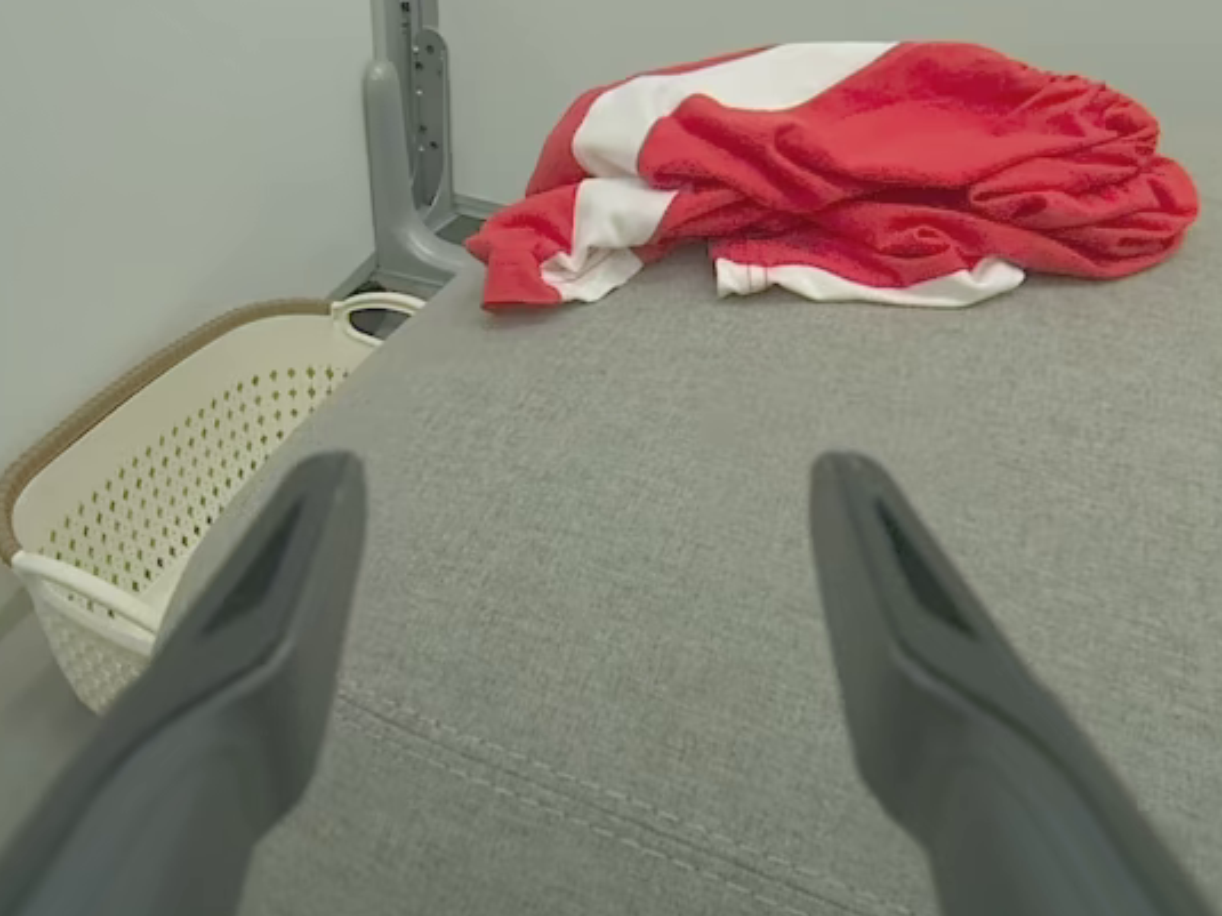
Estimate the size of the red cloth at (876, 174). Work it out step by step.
True size ≈ 24.2 cm
Edges: (532, 176), (1183, 173)
Size in pixels = √((1183 − 532)² + (176 − 173)²) = 651 px
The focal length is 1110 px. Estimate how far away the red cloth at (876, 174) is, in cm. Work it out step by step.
Depth = focal length × true size / size in pixels = 1110 × 24.2 / 651 = 41.3 cm
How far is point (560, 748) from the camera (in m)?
0.267
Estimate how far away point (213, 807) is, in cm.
7.4
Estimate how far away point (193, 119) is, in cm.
72.2
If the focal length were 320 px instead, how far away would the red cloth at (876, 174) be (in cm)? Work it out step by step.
Depth = focal length × true size / size in pixels = 320 × 24.2 / 651 = 11.9 cm
